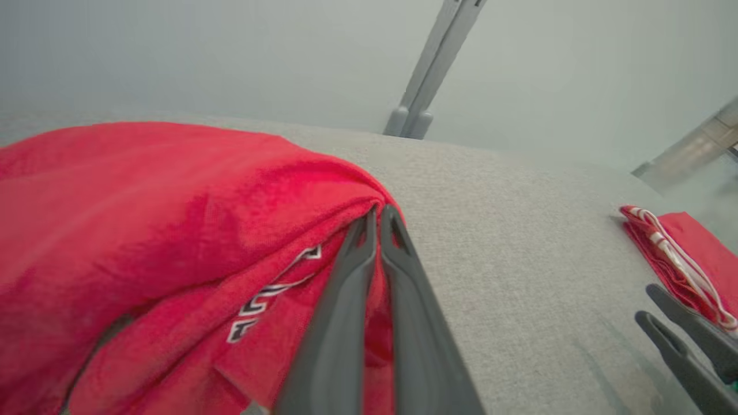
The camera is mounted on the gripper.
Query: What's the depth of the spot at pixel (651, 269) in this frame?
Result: 12.0 inches
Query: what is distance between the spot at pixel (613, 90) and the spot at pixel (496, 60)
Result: 14.4 inches
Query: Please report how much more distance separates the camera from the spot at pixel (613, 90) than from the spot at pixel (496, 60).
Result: 4.0 inches
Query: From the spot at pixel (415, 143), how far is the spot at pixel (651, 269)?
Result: 12.0 inches
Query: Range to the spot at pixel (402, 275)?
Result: 3.0 inches
